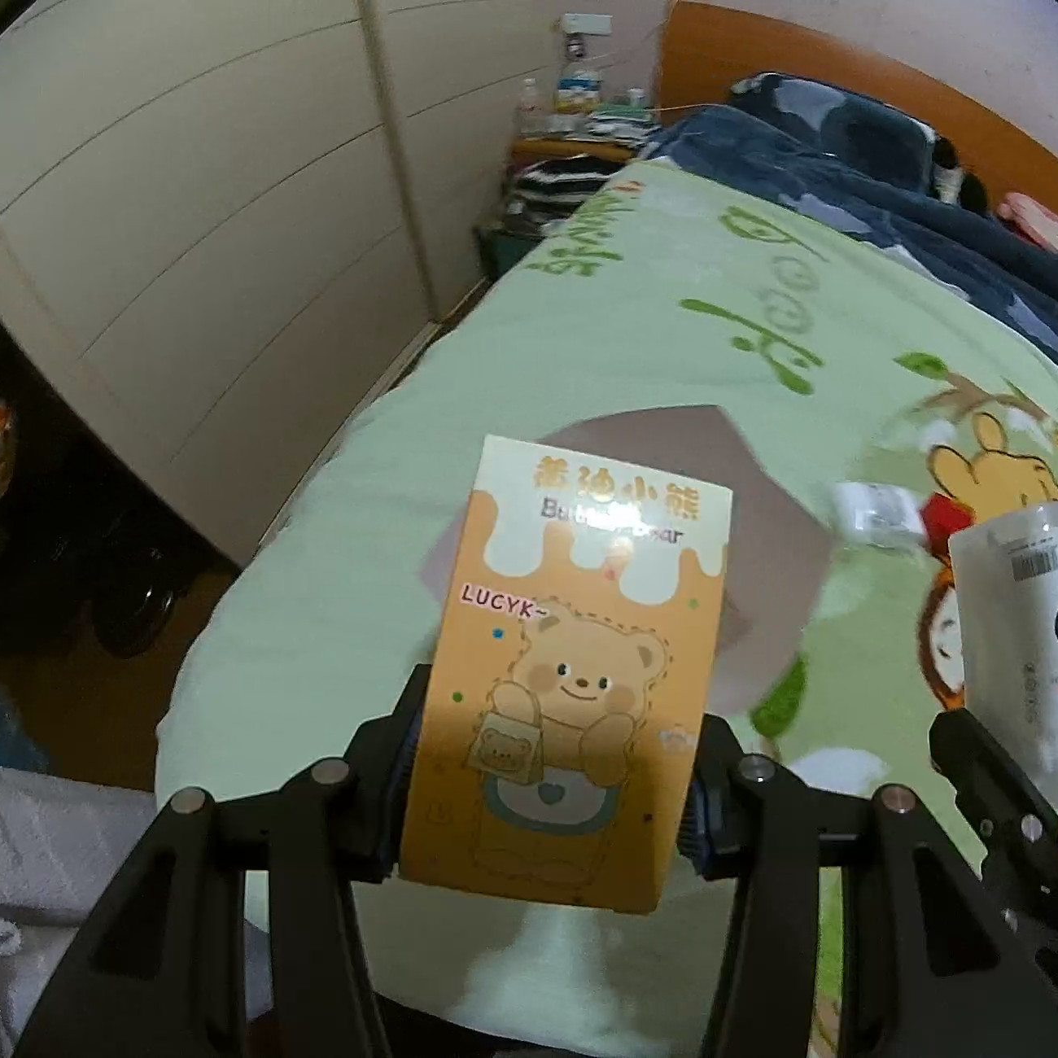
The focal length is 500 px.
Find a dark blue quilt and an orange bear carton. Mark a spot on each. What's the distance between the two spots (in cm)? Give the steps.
Dark blue quilt: pixel (776, 170), depth ≈ 82.5 cm
Orange bear carton: pixel (582, 608), depth ≈ 7.7 cm
Offset in the image plane ≈ 102.2 cm
Depth offset = 82.5 - 7.7 = 74.8 cm
Straight-line distance = √(offset in the image plane² + depth offset²) = √(102.2² + 74.8²) = 126.6 cm
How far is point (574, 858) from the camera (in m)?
0.068
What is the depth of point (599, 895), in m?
0.067
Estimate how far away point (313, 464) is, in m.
1.164
